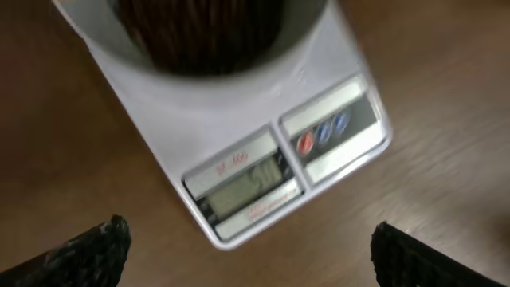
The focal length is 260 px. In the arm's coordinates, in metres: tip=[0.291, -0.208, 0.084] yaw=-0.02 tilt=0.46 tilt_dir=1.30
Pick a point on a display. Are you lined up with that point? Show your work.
Display: pixel (252, 183)
Where the gripper would land: (239, 193)
Offset right in the image ~ 0.008 m
Offset up in the image ~ 0.007 m
Image right, in the arm's axes = (cos(yaw), sin(yaw)) = (cos(-0.02), sin(-0.02)) = (1.000, -0.020)
Image up, in the arm's axes = (-sin(yaw), cos(yaw)) = (0.020, 1.000)
Move = offset right * image right + offset up * image up = 0.008 * (1.000, -0.020) + 0.007 * (0.020, 1.000) = (0.008, 0.007) m
Goal = tip + move = (0.291, -0.208) + (0.008, 0.007) = (0.299, -0.201) m
Length of the move = sqrt(0.008**2 + 0.007**2) = 0.011 m
Lined up (within 0.02 m)? 0.011 < 0.02, so yes
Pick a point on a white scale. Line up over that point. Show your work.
White scale: pixel (257, 135)
Where the gripper would land: (239, 193)
Offset right in the image ~ 0.011 m
Offset up in the image ~ 0.039 m
Image right, in the arm's axes = (cos(yaw), sin(yaw)) = (cos(-0.02), sin(-0.02)) = (1.000, -0.020)
Image up, in the arm's axes = (-sin(yaw), cos(yaw)) = (0.020, 1.000)
Move = offset right * image right + offset up * image up = 0.011 * (1.000, -0.020) + 0.039 * (0.020, 1.000) = (0.012, 0.039) m
Goal = tip + move = (0.291, -0.208) + (0.012, 0.039) = (0.303, -0.169) m
Length of the move = sqrt(0.012**2 + 0.039**2) = 0.041 m
Lined up to begin with (within 0.02 m)? 0.041 >= 0.02, so no
